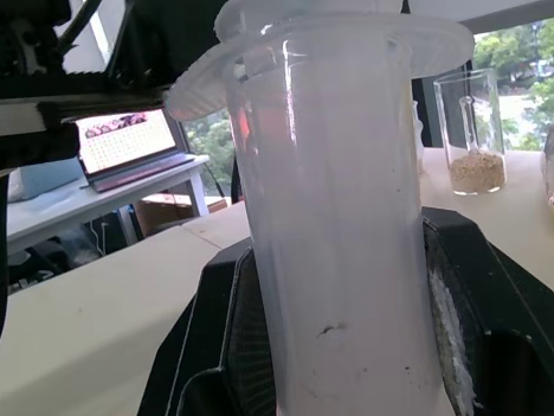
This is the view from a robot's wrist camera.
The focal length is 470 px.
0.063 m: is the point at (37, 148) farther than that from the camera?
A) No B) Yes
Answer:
B
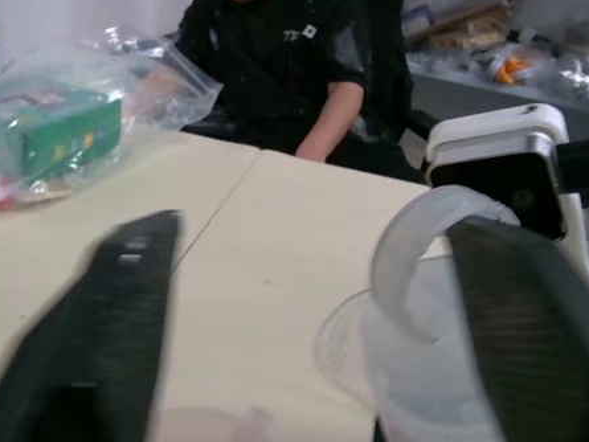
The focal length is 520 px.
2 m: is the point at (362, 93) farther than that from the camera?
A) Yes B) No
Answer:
B
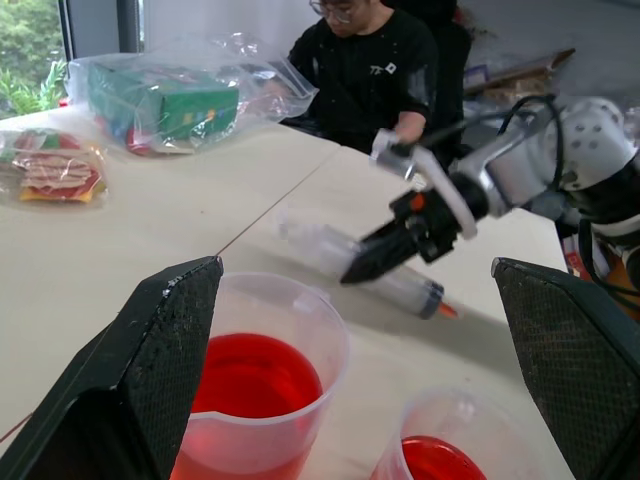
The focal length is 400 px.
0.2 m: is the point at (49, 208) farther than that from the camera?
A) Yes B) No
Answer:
A
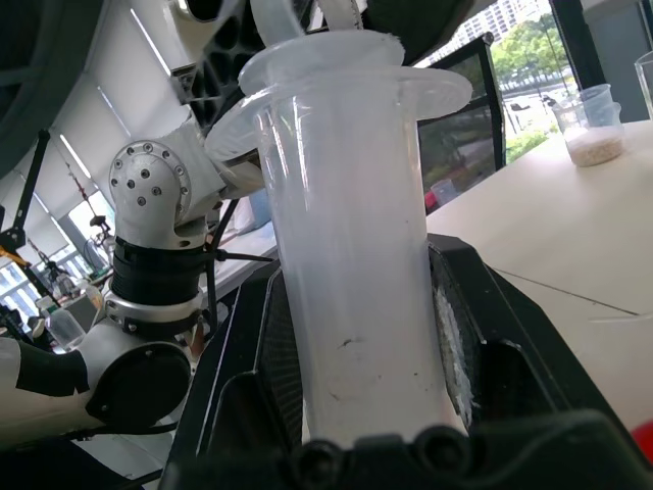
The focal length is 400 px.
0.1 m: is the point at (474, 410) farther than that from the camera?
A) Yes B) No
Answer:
B
